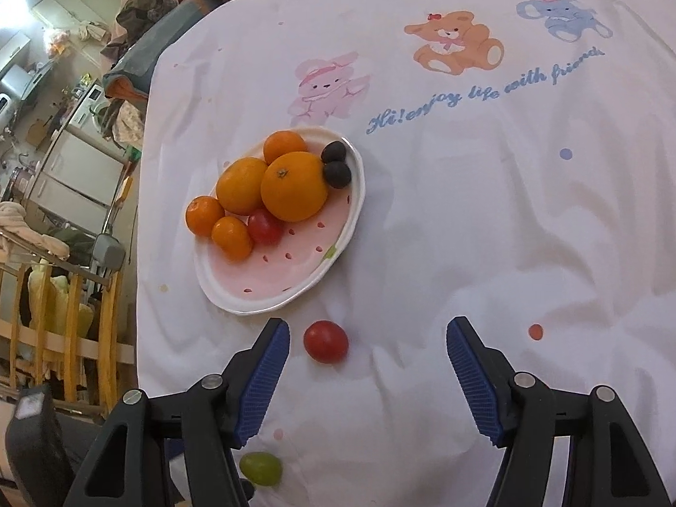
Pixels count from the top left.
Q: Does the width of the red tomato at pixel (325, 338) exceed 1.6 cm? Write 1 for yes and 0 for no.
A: 1
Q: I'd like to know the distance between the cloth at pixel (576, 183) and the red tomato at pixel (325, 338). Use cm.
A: ~21.2 cm
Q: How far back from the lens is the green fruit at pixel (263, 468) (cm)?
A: ~16.3 cm
